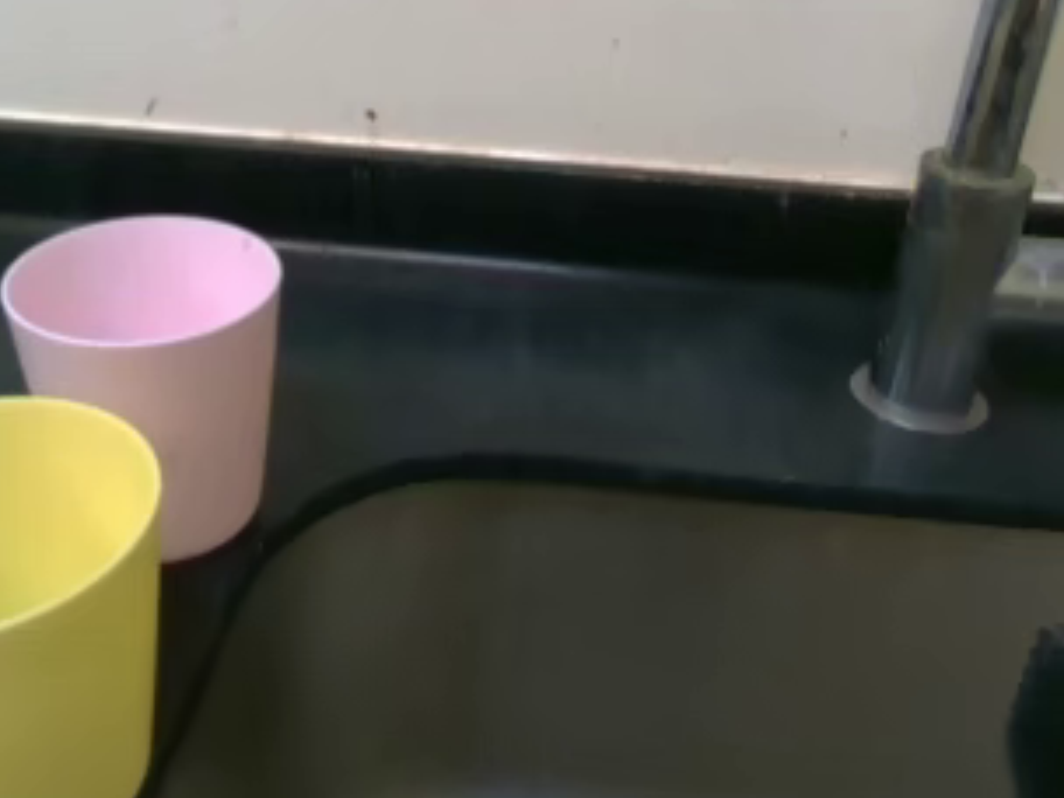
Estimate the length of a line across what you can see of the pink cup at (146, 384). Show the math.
Real size ≈ 6.6 cm
Edge pixels: (25, 375), (270, 395)
Size in the image = √((270 − 25)² + (395 − 375)²) = 246 px
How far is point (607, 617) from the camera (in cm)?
38.2
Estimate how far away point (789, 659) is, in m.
0.378
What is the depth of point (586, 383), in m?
0.421
